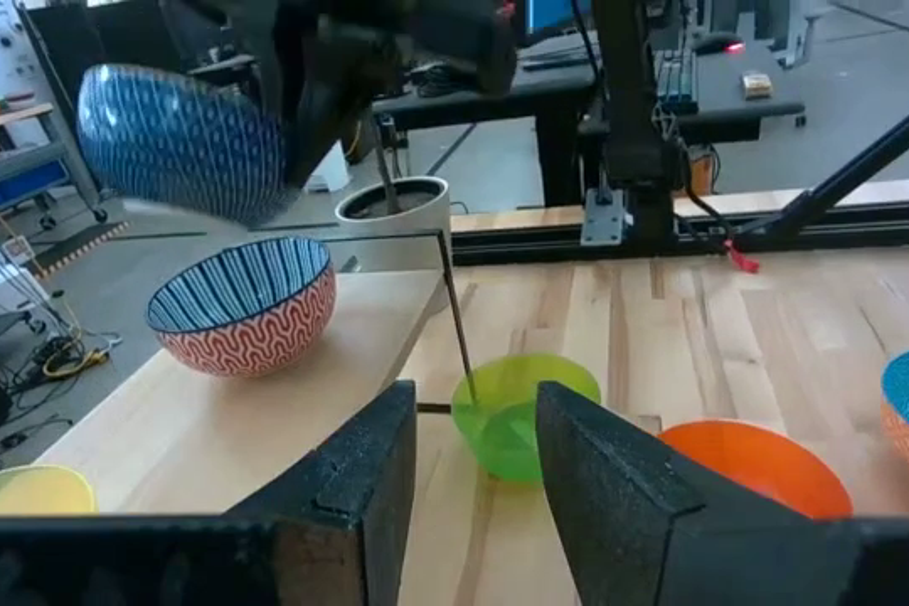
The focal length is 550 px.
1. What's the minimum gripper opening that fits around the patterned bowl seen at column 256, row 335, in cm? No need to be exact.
The patterned bowl seen at column 256, row 335: about 10 cm.
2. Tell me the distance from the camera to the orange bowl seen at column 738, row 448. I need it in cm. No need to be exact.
Depth: 37 cm.
